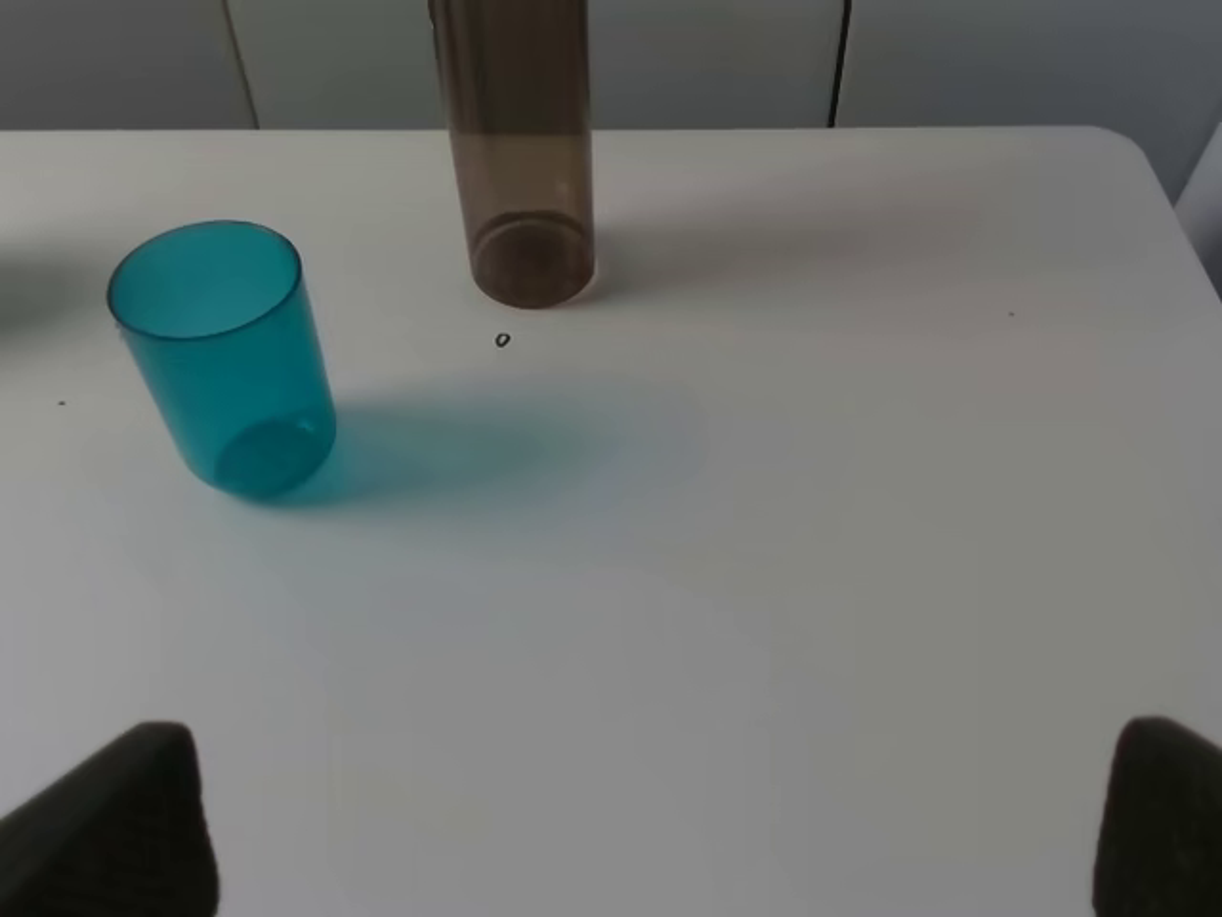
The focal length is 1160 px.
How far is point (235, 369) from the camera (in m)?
0.428
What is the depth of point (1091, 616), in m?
0.447
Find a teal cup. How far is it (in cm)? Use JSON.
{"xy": [224, 356], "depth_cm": 42.1}
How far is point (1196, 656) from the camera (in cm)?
43.6
